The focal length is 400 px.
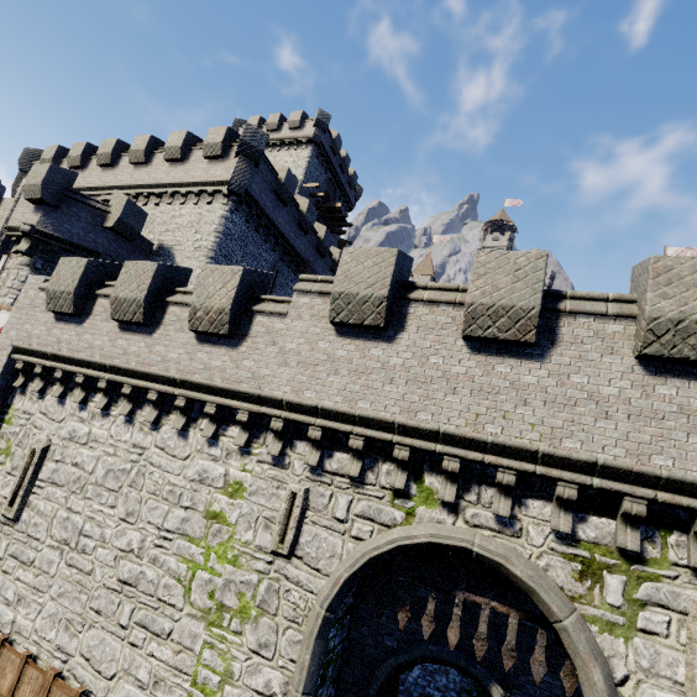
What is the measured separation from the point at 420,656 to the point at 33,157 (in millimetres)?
39357

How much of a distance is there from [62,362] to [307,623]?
10.6m

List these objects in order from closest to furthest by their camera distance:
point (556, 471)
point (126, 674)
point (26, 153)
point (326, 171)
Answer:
point (556, 471), point (126, 674), point (26, 153), point (326, 171)

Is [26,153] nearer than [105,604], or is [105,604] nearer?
[105,604]

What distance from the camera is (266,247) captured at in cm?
2531

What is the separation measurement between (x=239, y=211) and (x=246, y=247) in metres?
1.98

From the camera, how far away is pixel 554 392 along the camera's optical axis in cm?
719

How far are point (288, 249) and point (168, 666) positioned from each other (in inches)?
907

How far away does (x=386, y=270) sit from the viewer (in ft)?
28.7

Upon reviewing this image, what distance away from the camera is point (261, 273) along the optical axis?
10948 mm

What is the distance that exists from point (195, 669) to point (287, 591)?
261 cm

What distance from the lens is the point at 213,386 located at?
9.91 m

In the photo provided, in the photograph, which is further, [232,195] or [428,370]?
[232,195]

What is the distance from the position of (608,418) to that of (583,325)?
1.78m

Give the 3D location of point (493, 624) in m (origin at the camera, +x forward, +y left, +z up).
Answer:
(8.68, -3.32, -6.32)

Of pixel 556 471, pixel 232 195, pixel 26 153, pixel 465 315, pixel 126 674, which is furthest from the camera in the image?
pixel 26 153

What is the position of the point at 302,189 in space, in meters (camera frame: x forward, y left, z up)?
(38.43, 4.36, 15.01)

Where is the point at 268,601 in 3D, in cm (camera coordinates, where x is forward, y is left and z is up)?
(811, 167, -532)

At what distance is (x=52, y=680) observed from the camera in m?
8.96

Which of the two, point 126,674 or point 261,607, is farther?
point 126,674

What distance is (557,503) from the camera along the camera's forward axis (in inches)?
270

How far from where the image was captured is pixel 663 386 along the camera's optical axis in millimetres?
6645

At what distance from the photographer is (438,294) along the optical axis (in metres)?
8.65
